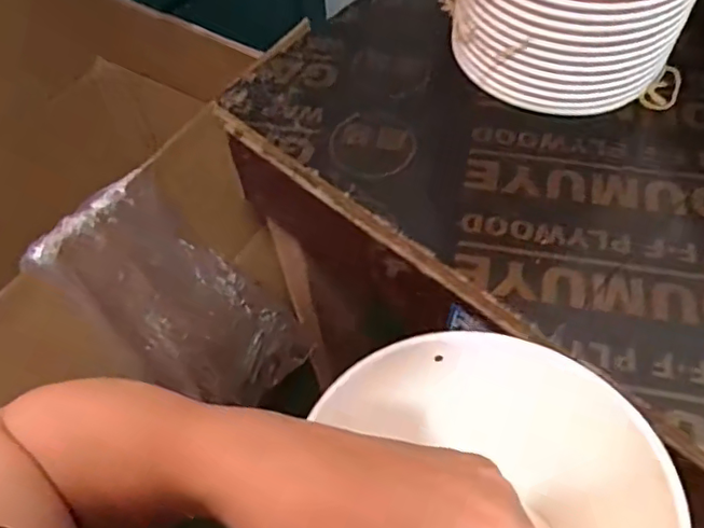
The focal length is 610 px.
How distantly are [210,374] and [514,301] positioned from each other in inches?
17.34

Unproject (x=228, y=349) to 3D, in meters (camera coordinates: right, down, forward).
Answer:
(-0.144, 0.100, 0.708)

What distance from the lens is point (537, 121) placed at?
0.454m

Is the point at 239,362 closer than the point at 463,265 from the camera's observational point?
No

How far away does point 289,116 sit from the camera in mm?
464

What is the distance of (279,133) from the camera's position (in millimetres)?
458

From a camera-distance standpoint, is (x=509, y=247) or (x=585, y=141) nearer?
(x=509, y=247)

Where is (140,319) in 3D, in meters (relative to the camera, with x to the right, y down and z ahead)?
(-0.237, 0.062, 0.682)

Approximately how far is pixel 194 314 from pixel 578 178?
416 millimetres

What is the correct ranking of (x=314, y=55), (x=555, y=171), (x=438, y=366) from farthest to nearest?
(x=314, y=55) → (x=555, y=171) → (x=438, y=366)

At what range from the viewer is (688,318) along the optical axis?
14.22 inches

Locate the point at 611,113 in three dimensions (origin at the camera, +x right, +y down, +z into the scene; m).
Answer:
(0.195, -0.113, 0.455)

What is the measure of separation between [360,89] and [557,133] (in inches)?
6.07

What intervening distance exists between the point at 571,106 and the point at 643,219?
10.5 centimetres

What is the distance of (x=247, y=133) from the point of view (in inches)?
18.45

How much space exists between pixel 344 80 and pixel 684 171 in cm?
25.9

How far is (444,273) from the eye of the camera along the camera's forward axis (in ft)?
1.296

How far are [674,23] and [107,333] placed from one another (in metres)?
0.588

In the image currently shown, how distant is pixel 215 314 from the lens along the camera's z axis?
67.2 centimetres

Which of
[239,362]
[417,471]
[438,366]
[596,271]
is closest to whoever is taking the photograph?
[417,471]

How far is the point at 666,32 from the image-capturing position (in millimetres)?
423

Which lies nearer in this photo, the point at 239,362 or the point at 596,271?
the point at 596,271

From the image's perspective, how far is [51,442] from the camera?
0.292m
